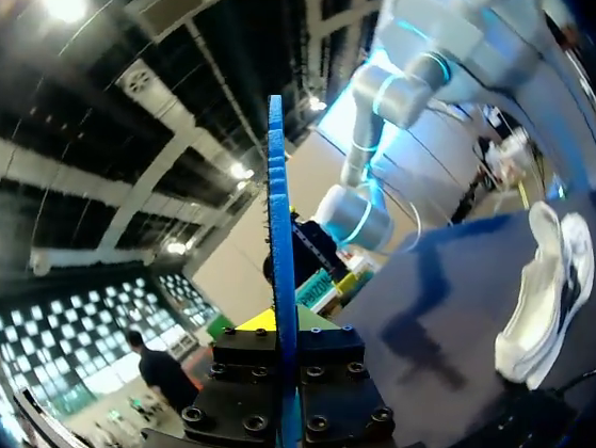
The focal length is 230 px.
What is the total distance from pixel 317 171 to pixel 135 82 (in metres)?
3.074

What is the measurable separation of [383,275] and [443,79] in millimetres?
846

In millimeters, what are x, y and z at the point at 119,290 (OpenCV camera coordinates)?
(-5148, 1979, 4834)

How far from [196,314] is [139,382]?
9.296ft

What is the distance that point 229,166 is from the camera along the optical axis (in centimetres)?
565.0

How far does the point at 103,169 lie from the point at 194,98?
2.190 metres

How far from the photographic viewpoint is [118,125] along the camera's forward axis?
2634 mm

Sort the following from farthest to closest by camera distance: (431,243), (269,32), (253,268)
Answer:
1. (269,32)
2. (253,268)
3. (431,243)

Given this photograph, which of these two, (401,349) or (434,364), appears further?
(401,349)

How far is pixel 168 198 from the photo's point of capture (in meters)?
4.713

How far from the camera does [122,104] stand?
7.917 feet

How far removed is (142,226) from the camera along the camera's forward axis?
468.1 cm

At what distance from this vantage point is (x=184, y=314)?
222.51 inches

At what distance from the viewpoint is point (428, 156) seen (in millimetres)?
2228

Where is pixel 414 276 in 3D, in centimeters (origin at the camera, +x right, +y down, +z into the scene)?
(41.4, 18.9, 71.3)

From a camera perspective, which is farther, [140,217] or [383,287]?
[140,217]

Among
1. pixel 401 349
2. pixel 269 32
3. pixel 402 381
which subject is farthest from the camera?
pixel 269 32

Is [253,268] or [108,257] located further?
[108,257]

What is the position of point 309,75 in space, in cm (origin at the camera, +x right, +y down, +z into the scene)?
(31.5, -365.3, 467.9)

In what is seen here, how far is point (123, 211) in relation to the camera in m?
3.864

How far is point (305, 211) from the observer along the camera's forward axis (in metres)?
2.367

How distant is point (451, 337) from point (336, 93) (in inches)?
240.39

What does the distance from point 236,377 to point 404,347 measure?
549 millimetres
